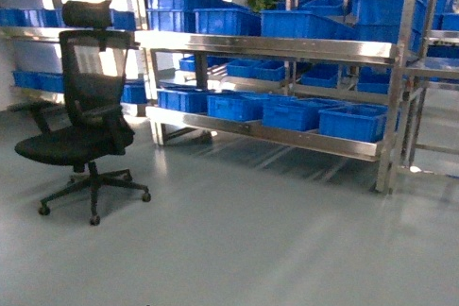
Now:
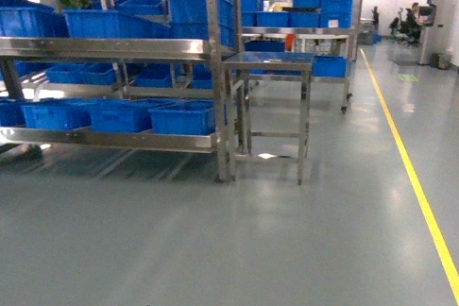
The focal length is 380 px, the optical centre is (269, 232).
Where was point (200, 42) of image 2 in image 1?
[389, 45]
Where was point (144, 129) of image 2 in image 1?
[309, 129]
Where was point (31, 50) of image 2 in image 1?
[225, 47]
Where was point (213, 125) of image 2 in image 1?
[382, 133]
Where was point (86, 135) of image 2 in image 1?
[255, 128]
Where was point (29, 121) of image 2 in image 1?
[211, 110]
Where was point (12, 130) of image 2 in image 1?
[195, 117]
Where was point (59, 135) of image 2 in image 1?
[231, 125]
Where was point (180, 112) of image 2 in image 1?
[350, 116]
